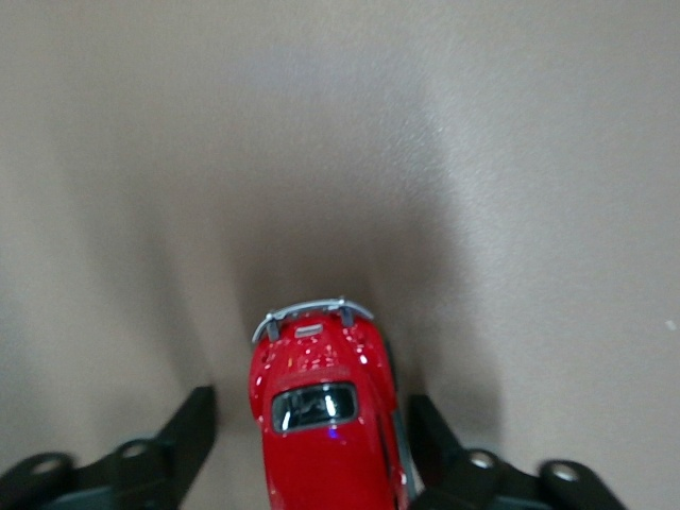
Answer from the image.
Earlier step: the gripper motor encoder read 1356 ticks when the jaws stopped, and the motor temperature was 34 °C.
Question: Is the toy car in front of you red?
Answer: Yes, it is red.

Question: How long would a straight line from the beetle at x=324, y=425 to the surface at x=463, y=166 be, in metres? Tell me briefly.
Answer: Estimated: 0.089 m.

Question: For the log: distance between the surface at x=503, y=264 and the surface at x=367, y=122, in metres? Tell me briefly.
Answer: Best guess: 0.064 m.

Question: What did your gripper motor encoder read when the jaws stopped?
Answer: 1356 ticks

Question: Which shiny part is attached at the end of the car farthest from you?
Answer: A curved silver bumper

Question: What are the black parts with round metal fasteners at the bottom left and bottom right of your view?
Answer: They are the fingers of your gripper.

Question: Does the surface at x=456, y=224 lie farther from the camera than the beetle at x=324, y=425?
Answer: yes

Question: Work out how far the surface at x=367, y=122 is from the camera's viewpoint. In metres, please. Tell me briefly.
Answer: The surface at x=367, y=122 sits about 0.132 m away.

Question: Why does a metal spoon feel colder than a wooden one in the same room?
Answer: Metal conducts heat away from your hand faster than wood does.

